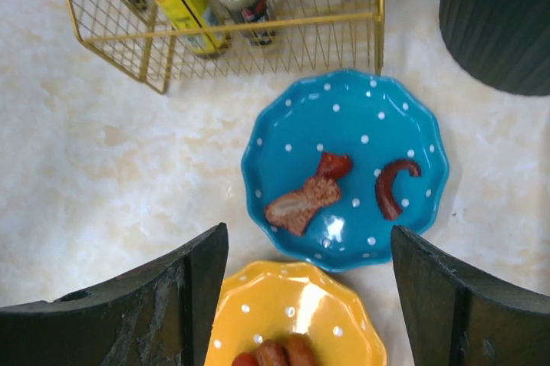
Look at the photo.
The answer for where the curved sausage is vertically in the image relative to the blue plate located at (353, 113) is down.
Keeping the gripper fixed, to line up with it the blue plate located at (353, 113) would have to be pushed in this view to the left.
With respect to the fingertips, the curved sausage shows up on the right side of the frame.
